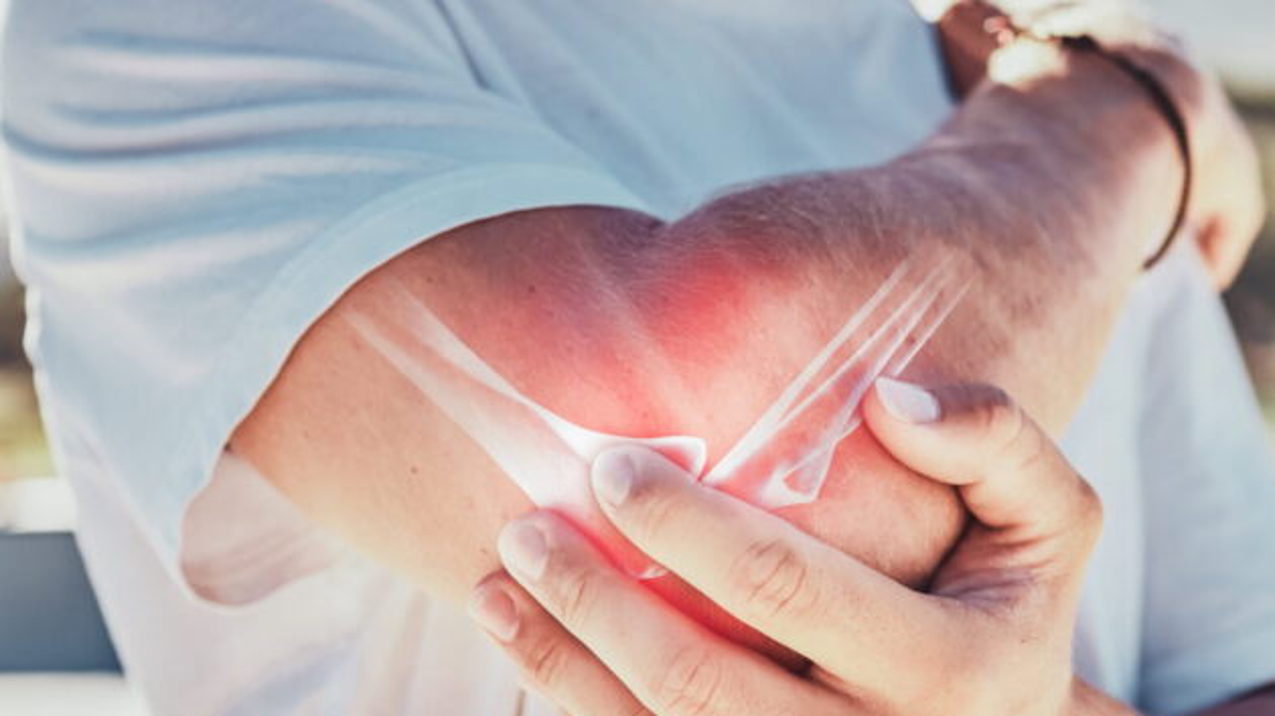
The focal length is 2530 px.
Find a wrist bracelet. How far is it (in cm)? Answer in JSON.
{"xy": [1164, 112], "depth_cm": 78.4}
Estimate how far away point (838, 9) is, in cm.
87.1
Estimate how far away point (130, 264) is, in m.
0.657
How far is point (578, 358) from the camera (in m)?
0.601
